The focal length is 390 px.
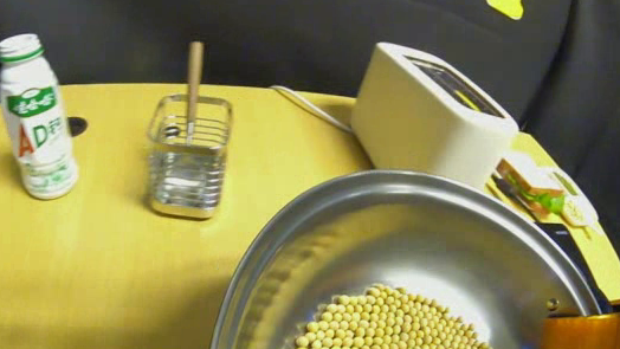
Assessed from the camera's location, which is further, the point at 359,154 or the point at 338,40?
the point at 338,40

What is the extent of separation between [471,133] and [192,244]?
12.98 inches

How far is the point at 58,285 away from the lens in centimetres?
25.9

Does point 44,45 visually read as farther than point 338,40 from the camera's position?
No

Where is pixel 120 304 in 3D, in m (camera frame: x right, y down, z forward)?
(-0.154, 0.124, 0.269)

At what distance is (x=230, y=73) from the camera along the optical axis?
704 millimetres

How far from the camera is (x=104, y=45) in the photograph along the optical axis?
0.57 m

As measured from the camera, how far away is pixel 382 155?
0.52 metres

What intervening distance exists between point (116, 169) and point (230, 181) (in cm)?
13.8

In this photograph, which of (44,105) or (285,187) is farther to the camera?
(285,187)

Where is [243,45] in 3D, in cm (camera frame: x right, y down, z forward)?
(-10.6, -27.7, 67.6)

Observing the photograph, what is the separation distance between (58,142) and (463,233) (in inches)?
14.38

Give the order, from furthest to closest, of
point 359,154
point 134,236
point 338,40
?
point 338,40 > point 359,154 > point 134,236

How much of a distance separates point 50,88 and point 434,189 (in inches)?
12.91

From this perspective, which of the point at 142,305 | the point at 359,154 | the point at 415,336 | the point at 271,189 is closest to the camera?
the point at 415,336

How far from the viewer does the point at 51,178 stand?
321mm

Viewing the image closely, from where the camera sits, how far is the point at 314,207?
19.5 centimetres

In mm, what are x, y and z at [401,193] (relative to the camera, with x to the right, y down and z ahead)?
(58, 11, 232)

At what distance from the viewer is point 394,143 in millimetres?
496

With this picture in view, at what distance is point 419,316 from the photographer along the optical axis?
9.23 inches

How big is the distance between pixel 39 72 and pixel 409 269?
0.35 m

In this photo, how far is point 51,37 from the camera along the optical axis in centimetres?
50.8

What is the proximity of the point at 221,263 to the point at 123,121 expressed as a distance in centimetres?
30.0
